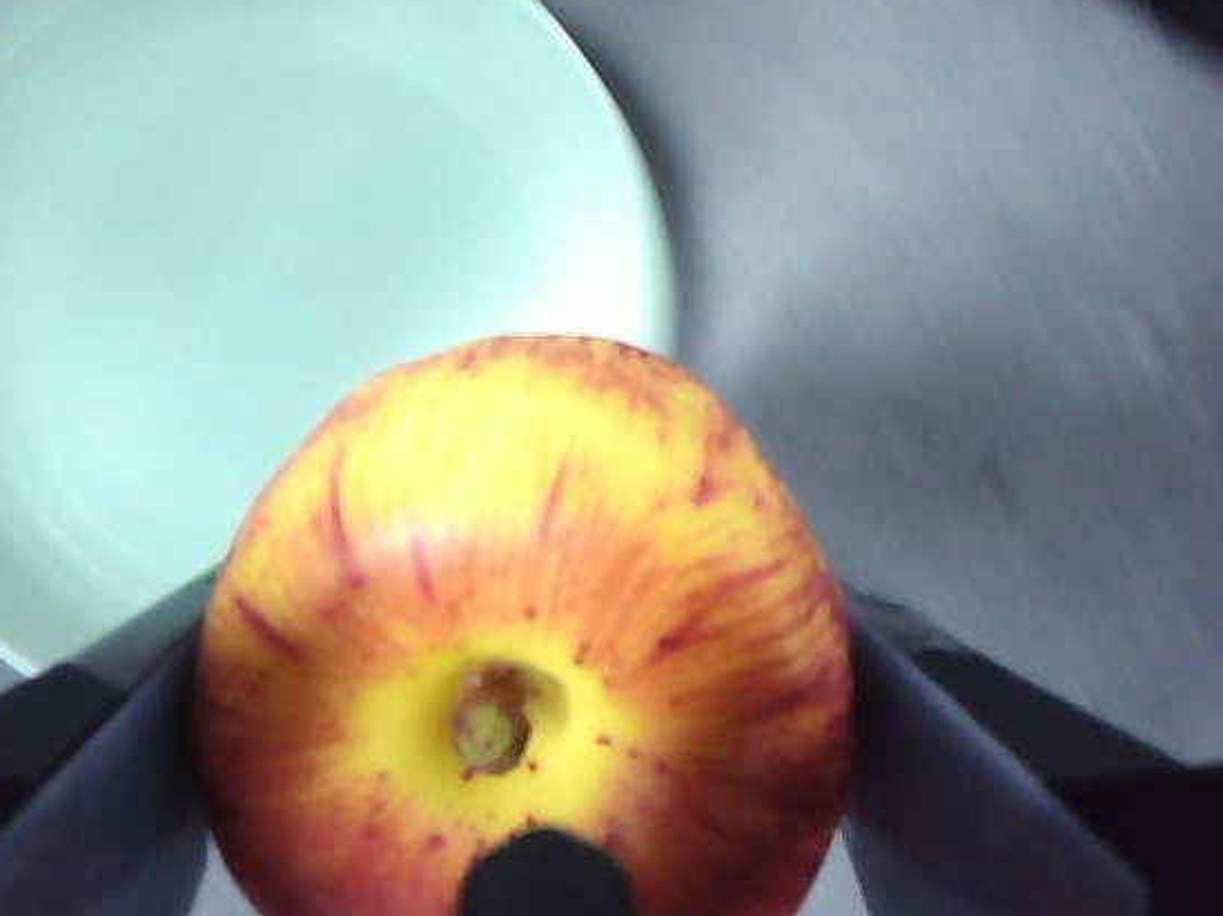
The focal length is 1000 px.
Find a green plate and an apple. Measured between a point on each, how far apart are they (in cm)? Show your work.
Green plate: pixel (257, 145), depth ≈ 27.7 cm
Apple: pixel (529, 593), depth ≈ 8.8 cm
Offset across the image ≈ 11.2 cm
Depth offset = 27.7 - 8.8 = 18.9 cm
Total distance = sqrt(offset across the image^2 + depth offset^2) = sqrt(11.2^2 + 18.9^2) = 22.0 cm
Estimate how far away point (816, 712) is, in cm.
9.3
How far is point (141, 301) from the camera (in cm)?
27.2
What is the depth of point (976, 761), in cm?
8.7
